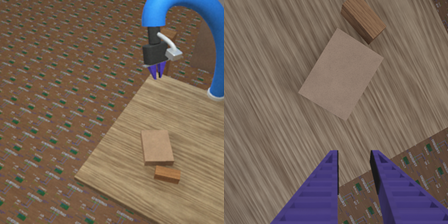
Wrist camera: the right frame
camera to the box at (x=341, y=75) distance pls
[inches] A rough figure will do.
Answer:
15
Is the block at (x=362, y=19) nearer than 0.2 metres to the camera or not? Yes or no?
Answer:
no
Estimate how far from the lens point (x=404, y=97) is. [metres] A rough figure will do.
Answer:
0.42
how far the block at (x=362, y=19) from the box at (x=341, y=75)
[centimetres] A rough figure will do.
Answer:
12
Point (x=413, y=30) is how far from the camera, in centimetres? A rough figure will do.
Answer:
41
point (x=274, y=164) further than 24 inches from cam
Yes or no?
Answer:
no
